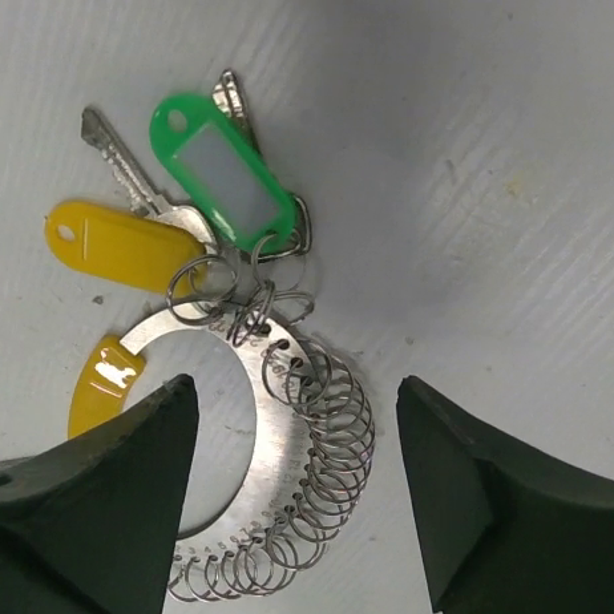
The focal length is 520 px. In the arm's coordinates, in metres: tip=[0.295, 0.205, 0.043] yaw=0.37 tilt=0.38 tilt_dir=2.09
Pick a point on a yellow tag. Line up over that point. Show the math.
Yellow tag: at (112, 368)
Spot straight below the gripper: (302, 342)
Offset right in the image ~ -0.065 m
Offset up in the image ~ -0.011 m
Image right, in the arm's axes = (cos(yaw), sin(yaw)) = (cos(0.37), sin(0.37)) = (0.932, 0.362)
Image up, in the arm's axes = (-sin(yaw), cos(yaw)) = (-0.362, 0.932)
Move = offset right * image right + offset up * image up = -0.065 * (0.932, 0.362) + (-0.011) * (-0.362, 0.932) = (-0.057, -0.034) m
New position = tip + move = (0.295, 0.205) + (-0.057, -0.034) = (0.238, 0.171) m
Distance to move = sqrt((-0.057)**2 + (-0.034)**2) = 0.066 m
Lined up before moving (within 0.02 m)? 0.066 >= 0.02, so no
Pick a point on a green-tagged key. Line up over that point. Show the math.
Green-tagged key: at (227, 180)
Spot straight below the gripper: (302, 342)
Offset right in the image ~ -0.020 m
Offset up in the image ~ 0.053 m
Image right, in the arm's axes = (cos(yaw), sin(yaw)) = (cos(0.37), sin(0.37)) = (0.932, 0.362)
Image up, in the arm's axes = (-sin(yaw), cos(yaw)) = (-0.362, 0.932)
Move = offset right * image right + offset up * image up = -0.020 * (0.932, 0.362) + 0.053 * (-0.362, 0.932) = (-0.038, 0.042) m
New position = tip + move = (0.295, 0.205) + (-0.038, 0.042) = (0.257, 0.247) m
Distance to move = sqrt((-0.038)**2 + 0.042**2) = 0.057 m
Lined up before moving (within 0.02 m)? 0.057 >= 0.02, so no
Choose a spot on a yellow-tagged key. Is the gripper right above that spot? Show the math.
Yellow-tagged key: at (104, 242)
Spot straight below the gripper: (302, 342)
Offset right in the image ~ -0.058 m
Offset up in the image ~ 0.034 m
Image right, in the arm's axes = (cos(yaw), sin(yaw)) = (cos(0.37), sin(0.37)) = (0.932, 0.362)
Image up, in the arm's axes = (-sin(yaw), cos(yaw)) = (-0.362, 0.932)
Move = offset right * image right + offset up * image up = -0.058 * (0.932, 0.362) + 0.034 * (-0.362, 0.932) = (-0.066, 0.011) m
New position = tip + move = (0.295, 0.205) + (-0.066, 0.011) = (0.229, 0.216) m
Distance to move = sqrt((-0.066)**2 + 0.011**2) = 0.067 m
Lined up (within 0.02 m)? 0.067 >= 0.02, so no
